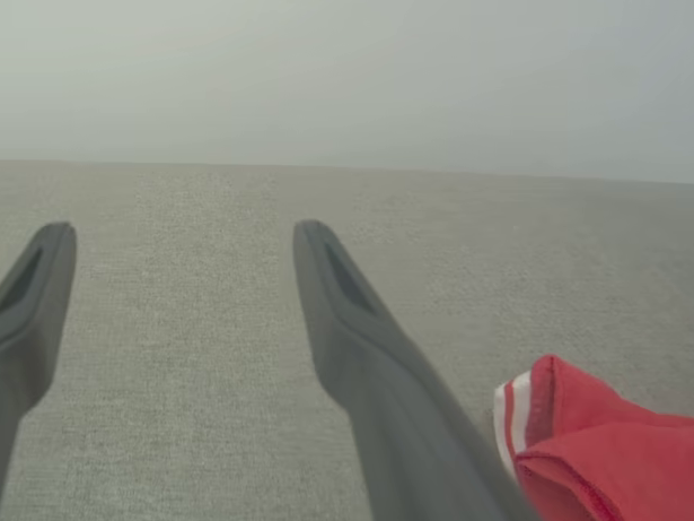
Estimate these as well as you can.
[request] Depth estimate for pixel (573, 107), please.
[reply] 80 centimetres.
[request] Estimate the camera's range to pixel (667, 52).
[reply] 79 centimetres.
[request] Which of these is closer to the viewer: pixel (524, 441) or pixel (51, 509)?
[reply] Pixel (51, 509).
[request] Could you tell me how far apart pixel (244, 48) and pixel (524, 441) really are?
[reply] 53 centimetres.
